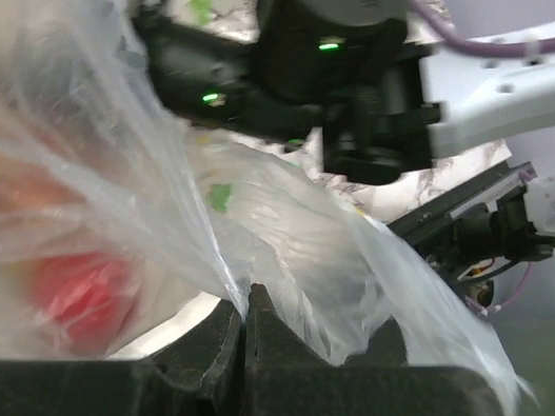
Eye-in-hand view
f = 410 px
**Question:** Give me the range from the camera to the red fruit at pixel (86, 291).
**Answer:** 30.8 cm

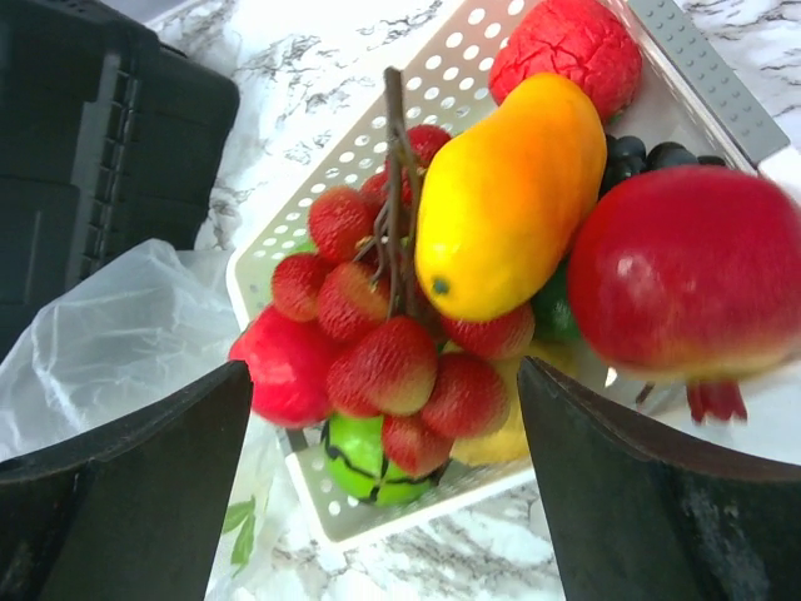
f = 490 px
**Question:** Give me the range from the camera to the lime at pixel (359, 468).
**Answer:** 27.2 cm

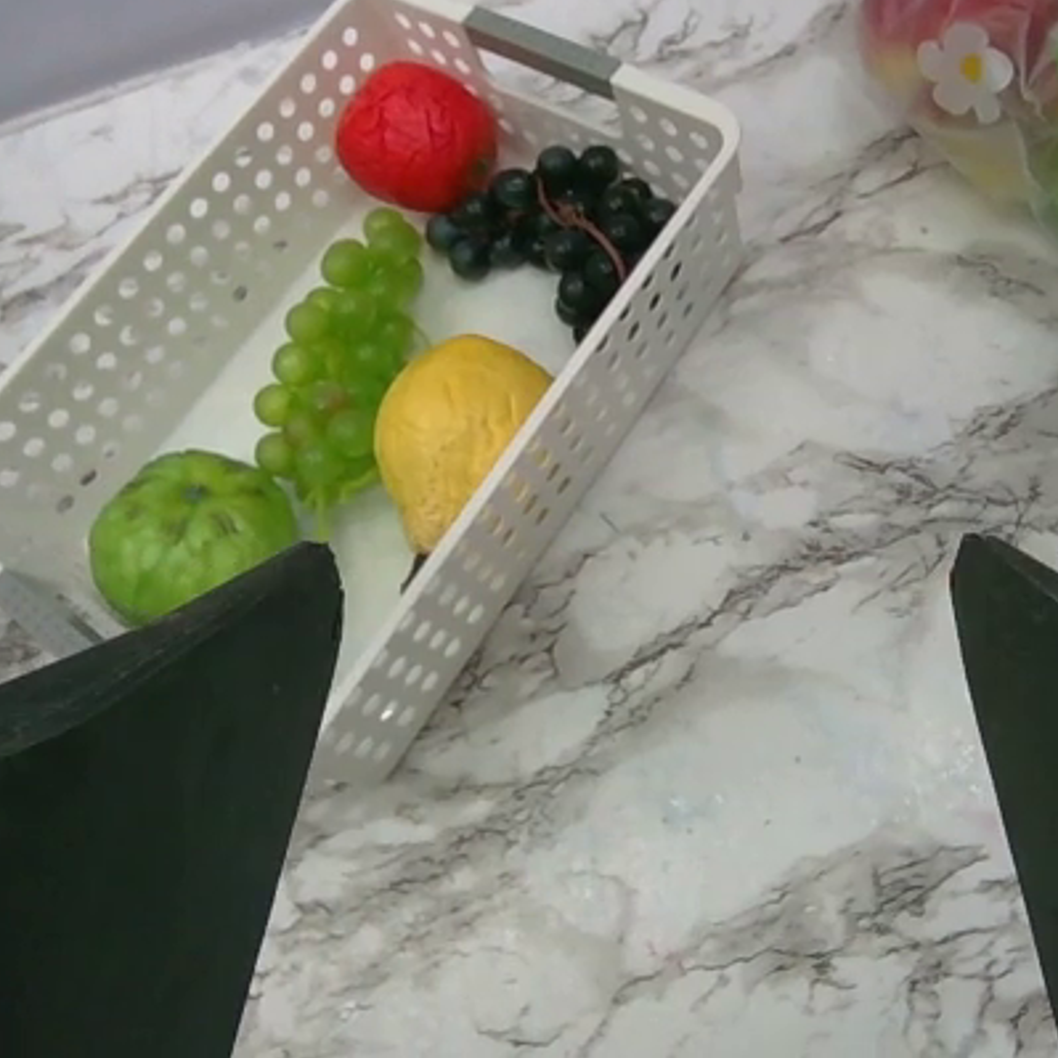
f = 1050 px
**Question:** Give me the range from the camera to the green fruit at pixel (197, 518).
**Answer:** 38.3 cm

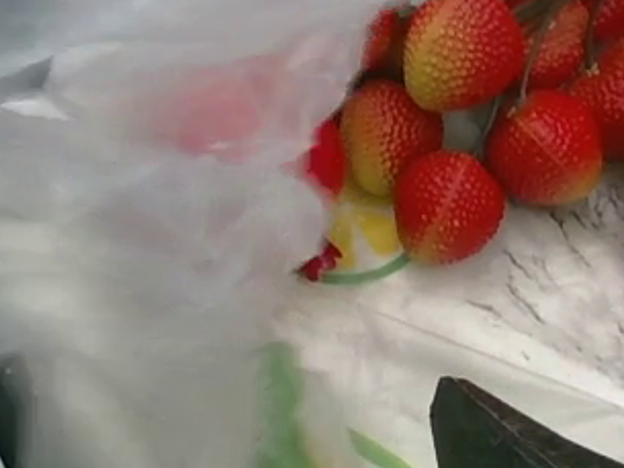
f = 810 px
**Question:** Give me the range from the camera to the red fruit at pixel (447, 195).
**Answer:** 25.9 cm

